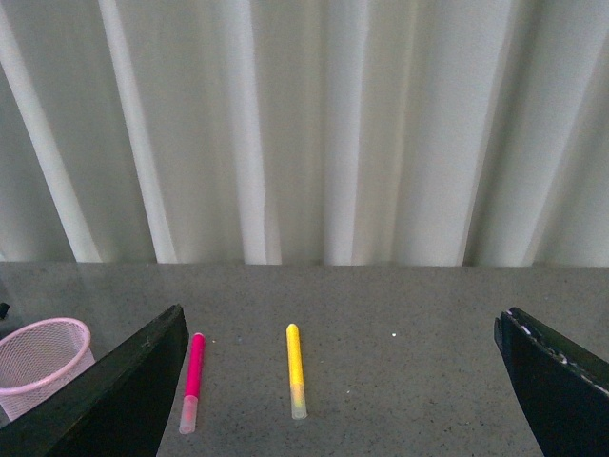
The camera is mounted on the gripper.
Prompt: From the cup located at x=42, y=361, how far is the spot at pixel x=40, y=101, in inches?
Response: Looks like 13.7 in.

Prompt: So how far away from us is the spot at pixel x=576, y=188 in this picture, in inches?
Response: It's about 24.0 in away.

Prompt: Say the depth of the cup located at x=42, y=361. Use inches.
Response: I'd estimate 15.2 in.

